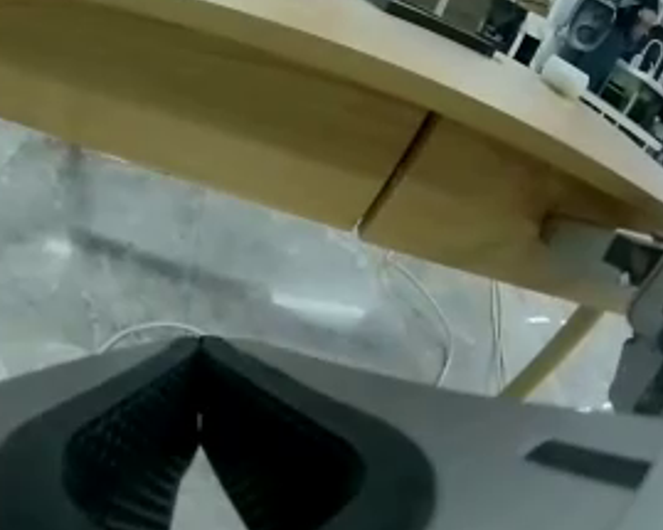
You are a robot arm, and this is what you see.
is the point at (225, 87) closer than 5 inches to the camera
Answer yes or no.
No
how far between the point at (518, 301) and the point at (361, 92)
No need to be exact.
35 inches
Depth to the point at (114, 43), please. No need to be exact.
6 inches
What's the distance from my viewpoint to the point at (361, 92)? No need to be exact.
8 inches
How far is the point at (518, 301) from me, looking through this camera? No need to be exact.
38 inches
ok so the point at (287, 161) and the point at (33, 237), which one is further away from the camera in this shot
The point at (33, 237)
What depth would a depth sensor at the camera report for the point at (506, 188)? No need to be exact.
10 inches
